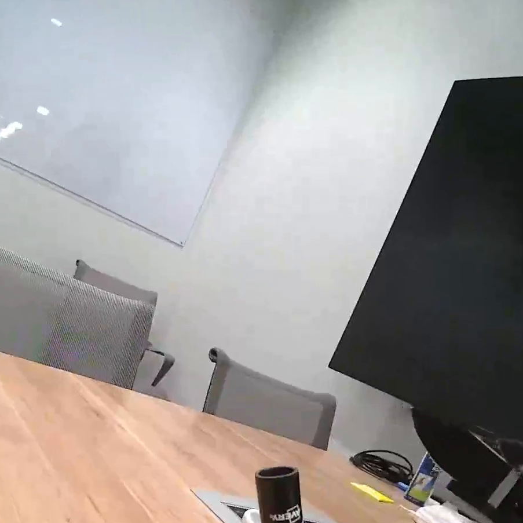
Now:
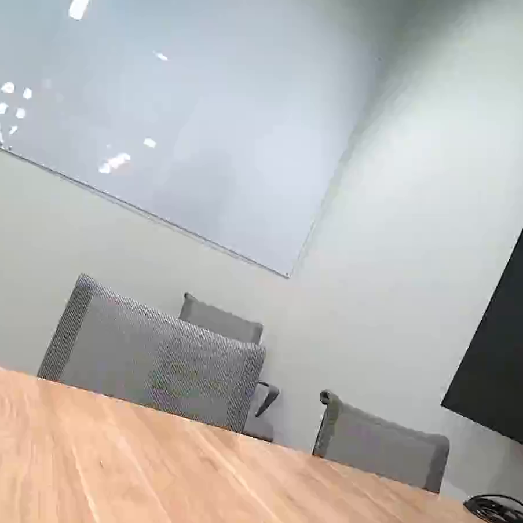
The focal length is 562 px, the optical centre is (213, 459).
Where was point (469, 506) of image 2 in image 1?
[355, 461]
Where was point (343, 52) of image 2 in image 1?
[238, 21]
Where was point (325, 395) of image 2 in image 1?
[214, 353]
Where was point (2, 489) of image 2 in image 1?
out of view
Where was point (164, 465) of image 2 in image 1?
[44, 411]
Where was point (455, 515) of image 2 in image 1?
[342, 468]
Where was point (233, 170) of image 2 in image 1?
[125, 135]
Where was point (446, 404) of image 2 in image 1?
[333, 366]
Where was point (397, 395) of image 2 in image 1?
[285, 358]
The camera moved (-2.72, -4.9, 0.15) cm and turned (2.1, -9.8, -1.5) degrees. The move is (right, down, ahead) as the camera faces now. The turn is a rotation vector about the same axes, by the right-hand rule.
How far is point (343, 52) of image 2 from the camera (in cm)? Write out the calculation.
Match in image 1: (238, 21)
Lens distortion: too large to triangulate
Depth ≈ 251.4 cm
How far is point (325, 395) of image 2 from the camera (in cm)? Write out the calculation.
Match in image 1: (214, 353)
Lens distortion: small
Without the rotation = (214, 353) rotated by (-2.1, 9.8, 1.5) degrees = (313, 374)
Disparity in y = 374 − 395 = -21 px
Pixels from centre = 374 − 459 = -85 px
Depth = (focal length × move down − pixels from centre × move ahead) / disparity = (562 × (-4.9) − (-85) × 0.15) / (-21) = (-2753.8 − (-12.75)) / (-21) = -2741.05 / (-21) = 130.5 cm
